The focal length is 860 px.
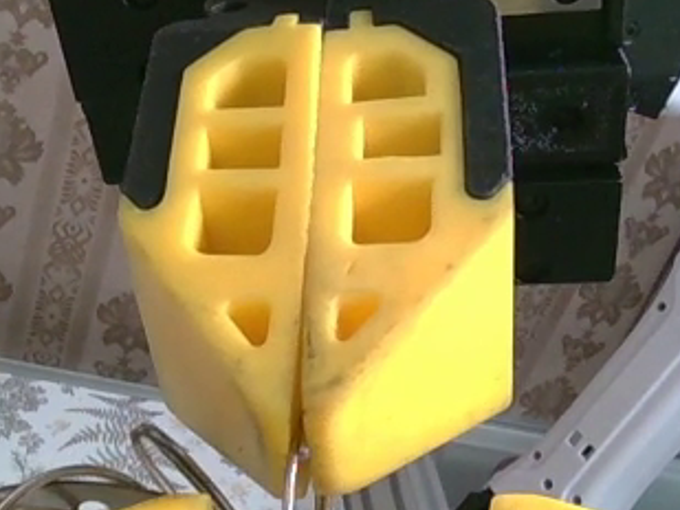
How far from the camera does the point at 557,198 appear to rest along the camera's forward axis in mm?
162

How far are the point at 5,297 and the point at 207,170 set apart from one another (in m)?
0.685

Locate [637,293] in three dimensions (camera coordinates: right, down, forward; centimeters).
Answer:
(28.8, 3.7, 83.0)

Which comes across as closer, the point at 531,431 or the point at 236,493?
the point at 236,493

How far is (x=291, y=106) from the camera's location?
0.116 m

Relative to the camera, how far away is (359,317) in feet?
0.319

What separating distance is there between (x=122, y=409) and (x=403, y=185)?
63.1 cm

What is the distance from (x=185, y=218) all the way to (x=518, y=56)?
8.1 cm

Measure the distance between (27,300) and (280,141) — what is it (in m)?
0.684

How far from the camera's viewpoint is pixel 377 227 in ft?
0.358

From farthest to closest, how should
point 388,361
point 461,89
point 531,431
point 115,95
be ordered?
point 531,431
point 115,95
point 461,89
point 388,361

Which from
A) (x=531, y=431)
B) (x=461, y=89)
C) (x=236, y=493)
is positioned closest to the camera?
(x=461, y=89)

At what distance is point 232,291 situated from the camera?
0.326 ft

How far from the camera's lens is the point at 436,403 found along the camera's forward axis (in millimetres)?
103

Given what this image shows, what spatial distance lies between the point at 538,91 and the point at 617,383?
13.77 inches

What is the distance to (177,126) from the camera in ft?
0.383

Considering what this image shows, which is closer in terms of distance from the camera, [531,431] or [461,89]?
[461,89]

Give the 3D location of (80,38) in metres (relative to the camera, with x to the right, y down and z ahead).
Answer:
(-0.046, -0.038, 0.150)

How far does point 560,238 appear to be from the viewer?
166 mm

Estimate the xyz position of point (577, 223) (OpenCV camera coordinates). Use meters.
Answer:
(0.046, -0.006, 0.164)

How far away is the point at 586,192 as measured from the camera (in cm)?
16.1

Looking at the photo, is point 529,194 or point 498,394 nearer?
point 498,394

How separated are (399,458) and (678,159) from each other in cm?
73.0
